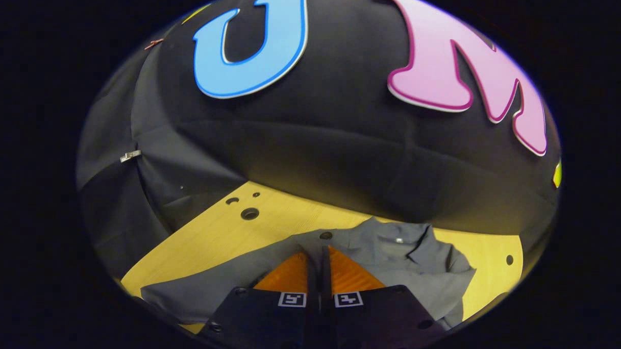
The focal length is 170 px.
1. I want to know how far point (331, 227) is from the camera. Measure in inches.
14.9
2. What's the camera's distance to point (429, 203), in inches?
10.8
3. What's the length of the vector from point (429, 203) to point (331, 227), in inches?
9.4
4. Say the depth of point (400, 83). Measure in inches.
5.6
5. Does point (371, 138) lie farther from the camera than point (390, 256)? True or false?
False
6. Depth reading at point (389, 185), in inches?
11.2
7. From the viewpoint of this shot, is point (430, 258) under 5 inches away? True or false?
False
